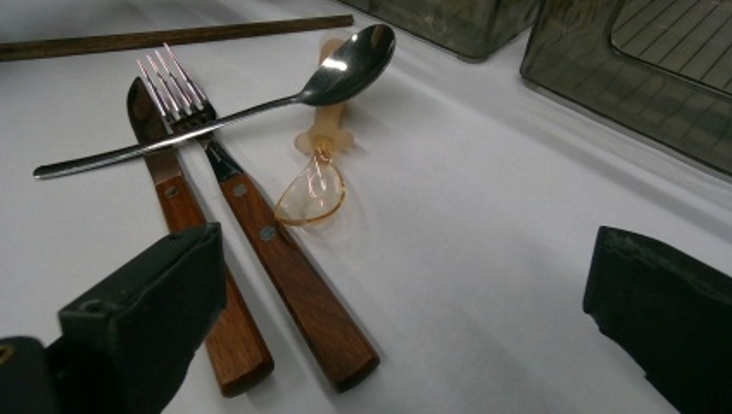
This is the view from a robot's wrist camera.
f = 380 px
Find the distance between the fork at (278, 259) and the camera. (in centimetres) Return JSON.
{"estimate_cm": 13.4}
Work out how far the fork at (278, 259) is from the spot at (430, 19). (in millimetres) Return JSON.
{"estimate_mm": 161}
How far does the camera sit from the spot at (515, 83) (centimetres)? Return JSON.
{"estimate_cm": 19.5}
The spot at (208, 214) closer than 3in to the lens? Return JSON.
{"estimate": false}
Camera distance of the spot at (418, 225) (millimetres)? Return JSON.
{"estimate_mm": 148}
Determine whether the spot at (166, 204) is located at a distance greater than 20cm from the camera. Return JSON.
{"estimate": false}
